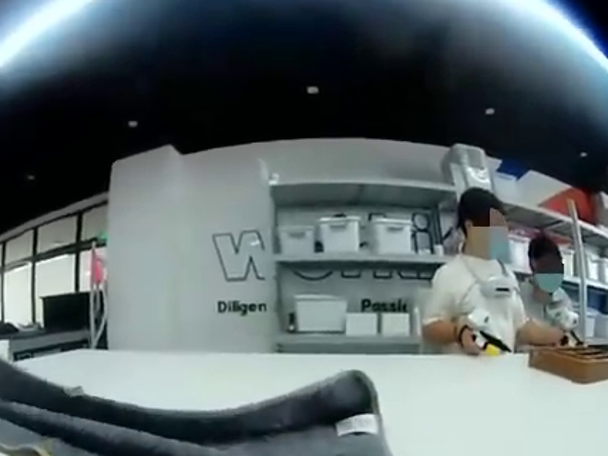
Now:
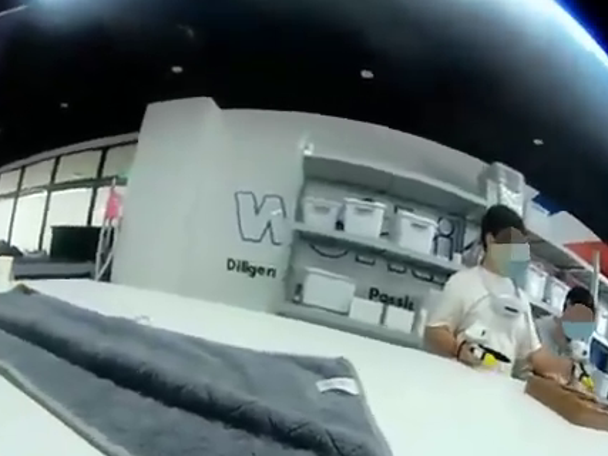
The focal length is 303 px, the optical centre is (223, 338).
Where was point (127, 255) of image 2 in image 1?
[120, 317]
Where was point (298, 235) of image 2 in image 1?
[280, 266]
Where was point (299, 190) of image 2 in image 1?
[272, 220]
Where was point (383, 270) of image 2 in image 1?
[370, 279]
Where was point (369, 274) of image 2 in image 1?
[357, 287]
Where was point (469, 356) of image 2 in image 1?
[471, 344]
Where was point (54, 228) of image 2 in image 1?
[44, 299]
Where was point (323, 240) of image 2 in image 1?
[306, 264]
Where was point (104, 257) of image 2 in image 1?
[98, 321]
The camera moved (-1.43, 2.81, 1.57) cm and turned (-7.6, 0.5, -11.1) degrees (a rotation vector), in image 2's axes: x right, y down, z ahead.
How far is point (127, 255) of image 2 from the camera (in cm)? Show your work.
In image 1: (120, 317)
Lens distortion: too large to triangulate
Depth by eye ≈ 284.5 cm
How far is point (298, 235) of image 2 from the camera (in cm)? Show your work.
In image 1: (280, 266)
Lens distortion: too large to triangulate
Depth by eye ≈ 246.4 cm
